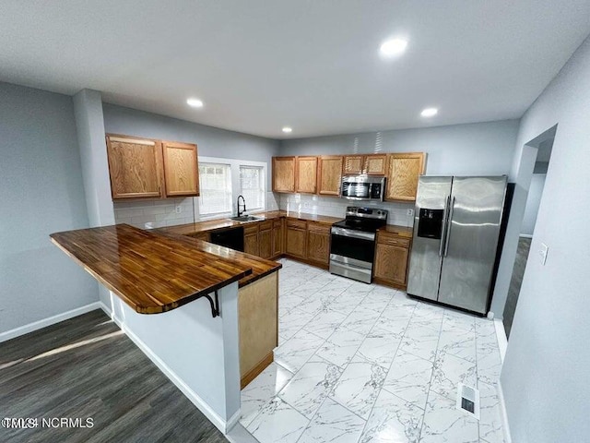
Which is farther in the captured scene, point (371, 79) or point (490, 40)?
point (371, 79)

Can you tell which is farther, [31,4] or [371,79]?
[371,79]

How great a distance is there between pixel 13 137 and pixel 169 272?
2.46 m

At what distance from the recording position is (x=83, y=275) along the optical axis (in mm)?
2869

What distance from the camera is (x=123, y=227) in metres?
2.47

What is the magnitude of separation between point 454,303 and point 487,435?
5.83 ft

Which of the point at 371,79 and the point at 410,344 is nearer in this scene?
the point at 371,79

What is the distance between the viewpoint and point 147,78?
206 centimetres

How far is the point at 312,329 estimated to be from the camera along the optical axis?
271cm

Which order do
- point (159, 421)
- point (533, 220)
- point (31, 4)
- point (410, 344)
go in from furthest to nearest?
point (533, 220) > point (410, 344) > point (159, 421) > point (31, 4)

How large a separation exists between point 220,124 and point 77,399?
3529 mm

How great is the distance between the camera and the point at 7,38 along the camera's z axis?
57.4 inches

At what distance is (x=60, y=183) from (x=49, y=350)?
169 centimetres

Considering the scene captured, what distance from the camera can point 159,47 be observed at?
1.55 m

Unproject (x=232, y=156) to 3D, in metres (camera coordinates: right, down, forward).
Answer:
(-1.14, -1.19, 4.38)

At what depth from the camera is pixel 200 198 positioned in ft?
13.1

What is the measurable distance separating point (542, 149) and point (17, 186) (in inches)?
289

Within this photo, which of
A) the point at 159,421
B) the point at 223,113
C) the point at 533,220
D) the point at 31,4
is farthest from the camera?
the point at 533,220

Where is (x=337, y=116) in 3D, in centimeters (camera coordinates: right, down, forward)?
(57, -140, 320)

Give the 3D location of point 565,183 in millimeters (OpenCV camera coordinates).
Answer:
(1549, -219, 1367)

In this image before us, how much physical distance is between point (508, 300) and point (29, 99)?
251 inches

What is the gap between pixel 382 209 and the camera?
4.26 meters

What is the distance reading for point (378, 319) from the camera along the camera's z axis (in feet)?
9.61
